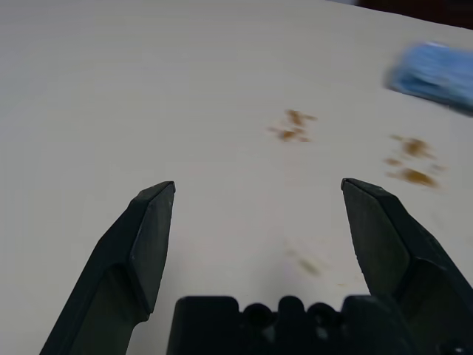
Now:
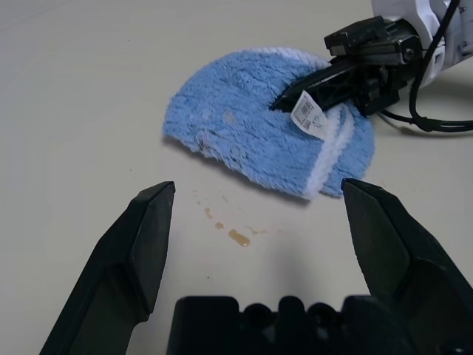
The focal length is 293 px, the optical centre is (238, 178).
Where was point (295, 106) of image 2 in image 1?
moved
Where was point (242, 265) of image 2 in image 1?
[299, 291]
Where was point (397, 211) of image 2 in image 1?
on the gripper
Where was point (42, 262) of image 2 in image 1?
hidden
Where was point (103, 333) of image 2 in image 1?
on the gripper
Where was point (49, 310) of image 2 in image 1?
hidden
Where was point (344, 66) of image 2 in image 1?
moved
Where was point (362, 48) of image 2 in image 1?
moved
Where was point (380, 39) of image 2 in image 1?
moved
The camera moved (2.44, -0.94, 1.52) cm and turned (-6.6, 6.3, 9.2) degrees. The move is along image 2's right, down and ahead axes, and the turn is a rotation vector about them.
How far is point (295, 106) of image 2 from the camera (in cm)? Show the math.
Match in image 1: it moved, so can't triangulate
Estimated depth ≈ 21.8 cm
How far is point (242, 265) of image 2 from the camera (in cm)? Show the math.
Match in image 1: (299, 291)
Lens distortion: small
With the camera's turn undone = (299, 291) rotated by (6.6, -6.3, -9.2) degrees = (278, 244)
Parallax in x = 278 − 242 = 36 px
Pixels from centre = 278 − 238 = 40 px
Depth = (focal length × move right − pixels from centre × move ahead) / parallax = (293 × 2.44 − 40 × 1.52) / 36 = (714.92 − 60.8) / 36 = 654.12 / 36 = 18.2 cm
